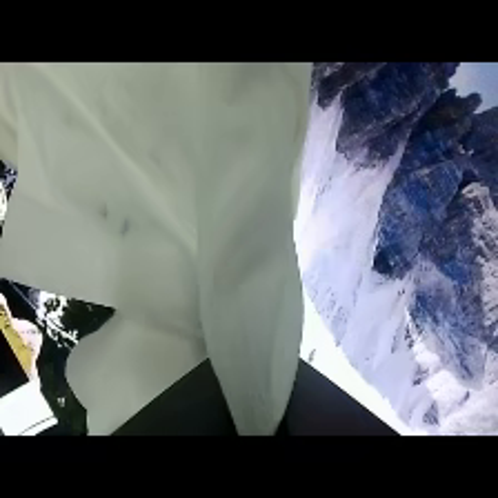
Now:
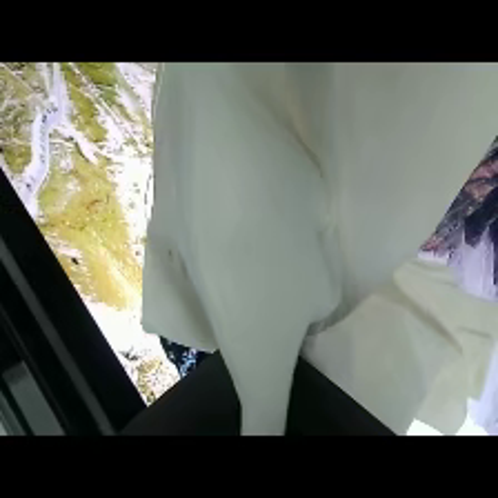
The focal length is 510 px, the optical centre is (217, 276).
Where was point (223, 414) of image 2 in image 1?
on the gripper
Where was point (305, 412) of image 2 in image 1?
on the gripper
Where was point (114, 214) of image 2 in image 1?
out of view
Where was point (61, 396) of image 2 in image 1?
out of view
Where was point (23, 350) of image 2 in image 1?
out of view
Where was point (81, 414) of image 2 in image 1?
out of view
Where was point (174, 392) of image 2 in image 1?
on the gripper
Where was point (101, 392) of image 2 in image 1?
out of view
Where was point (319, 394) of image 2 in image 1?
on the gripper
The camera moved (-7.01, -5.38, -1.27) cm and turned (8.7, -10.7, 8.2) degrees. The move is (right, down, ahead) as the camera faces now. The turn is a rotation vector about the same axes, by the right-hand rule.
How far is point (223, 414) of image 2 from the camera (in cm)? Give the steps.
Same point in image 1: it moves with the camera, so can't triangulate
Depth ≈ 12.2 cm
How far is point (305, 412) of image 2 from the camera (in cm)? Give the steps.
Same point in image 1: it moves with the camera, so can't triangulate
Depth ≈ 11.4 cm
